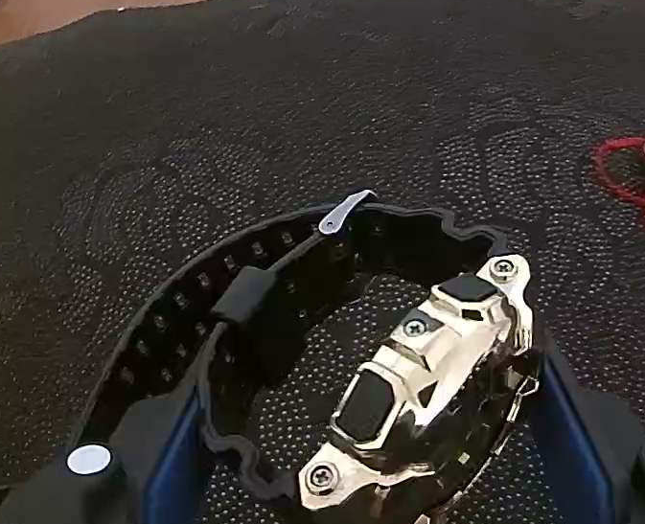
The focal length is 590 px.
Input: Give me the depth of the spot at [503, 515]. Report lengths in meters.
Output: Approx. 0.17 m
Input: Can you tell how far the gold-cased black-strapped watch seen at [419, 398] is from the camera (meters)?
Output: Approx. 0.08 m
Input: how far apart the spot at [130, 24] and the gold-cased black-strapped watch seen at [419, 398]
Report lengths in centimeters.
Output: Approx. 30 cm
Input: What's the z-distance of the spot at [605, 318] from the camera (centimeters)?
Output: Approx. 20 cm
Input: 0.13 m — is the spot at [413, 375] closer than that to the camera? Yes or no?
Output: Yes
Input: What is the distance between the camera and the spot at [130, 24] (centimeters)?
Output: Approx. 31 cm
